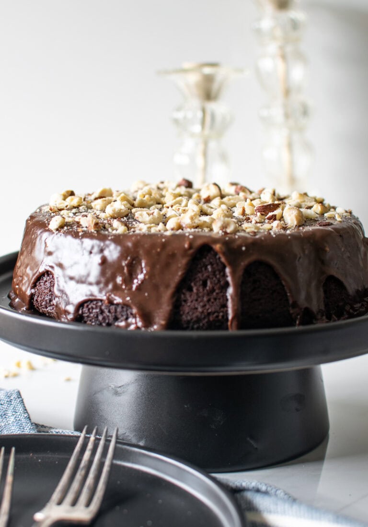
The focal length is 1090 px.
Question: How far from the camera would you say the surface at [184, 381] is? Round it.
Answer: 67 cm.

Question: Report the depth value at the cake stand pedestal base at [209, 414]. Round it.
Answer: 67 cm.

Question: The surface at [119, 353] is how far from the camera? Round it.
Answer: 59 cm.

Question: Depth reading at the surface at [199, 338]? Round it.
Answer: 58 cm.

